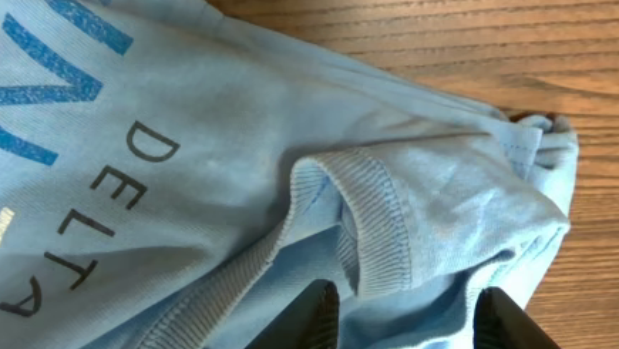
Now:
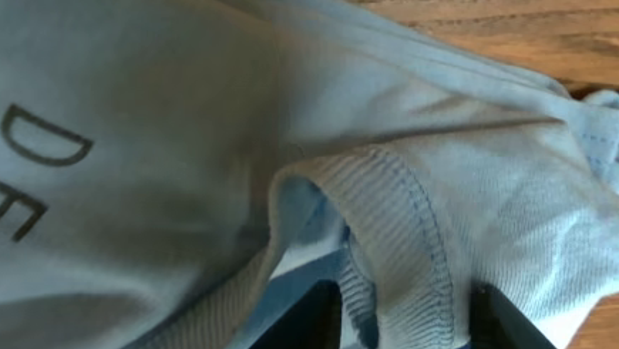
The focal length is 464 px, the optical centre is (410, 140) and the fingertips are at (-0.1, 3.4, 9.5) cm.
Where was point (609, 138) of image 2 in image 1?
[529, 147]
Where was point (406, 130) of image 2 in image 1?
[379, 140]
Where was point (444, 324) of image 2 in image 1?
[404, 267]
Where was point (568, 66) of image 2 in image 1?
[507, 97]
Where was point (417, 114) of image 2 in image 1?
[388, 130]
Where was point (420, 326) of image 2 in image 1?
[388, 269]
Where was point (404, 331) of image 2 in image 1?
[377, 272]
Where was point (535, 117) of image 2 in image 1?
[472, 132]
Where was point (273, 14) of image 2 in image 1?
[292, 64]
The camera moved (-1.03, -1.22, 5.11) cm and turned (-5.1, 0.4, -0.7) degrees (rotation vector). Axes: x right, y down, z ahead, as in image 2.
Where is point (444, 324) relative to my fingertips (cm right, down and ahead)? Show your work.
In image 1: (404, 267)
Lens distortion: small
With the camera's turn undone = (404, 267) rotated by (5.1, -0.4, 0.7) degrees = (400, 223)
Disparity in y = 223 - 324 = -101 px
Pixels from centre = 223 - 140 = 83 px
Depth = (focal length * move down - pixels from centre * move ahead) / disparity = (464 * (-1.22) - 83 * 5.11) / (-101) = (-566.08 - 424.13) / (-101) = -990.21 / (-101) = 9.8 cm
Right of the camera = (x - centre x) * depth / focal length = (444 - 410) * 9.8 / 464 = 0.7 cm
Down from the camera = (y - centre y) * depth / focal length = (324 - 140) * 9.8 / 464 = 3.9 cm
From the fingertips = (right, down, depth) - fingertips = (0.7, 3.9, 9.8) - (-0.1, 3.4, 9.5) = (0.8, 0.5, 0.3) cm
Between the fingers? yes
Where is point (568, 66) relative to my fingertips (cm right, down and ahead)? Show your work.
In image 1: (507, 97)
Lens distortion: small
With the camera's turn undone = (507, 97) rotated by (5.1, -0.4, 0.7) degrees = (506, 56)
Disparity in x = 506 - 568 = -62 px
Pixels from centre = 506 - 410 = 96 px
Depth = (focal length * move right - pixels from centre * move ahead) / disparity = (464 * (-1.03) - 96 * 5.11) / (-62) = (-477.92 - 490.56) / (-62) = -968.48 / (-62) = 15.6 cm
Right of the camera = (x - centre x) * depth / focal length = (568 - 410) * 15.6 / 464 = 5.3 cm
Down from the camera = (y - centre y) * depth / focal length = (66 - 140) * 15.6 / 464 = -2.5 cm
From the fingertips = (right, down, depth) - fingertips = (5.3, -2.5, 15.6) - (-0.1, 3.4, 9.5) = (5.4, -5.9, 6.1) cm
Between the fingers? no
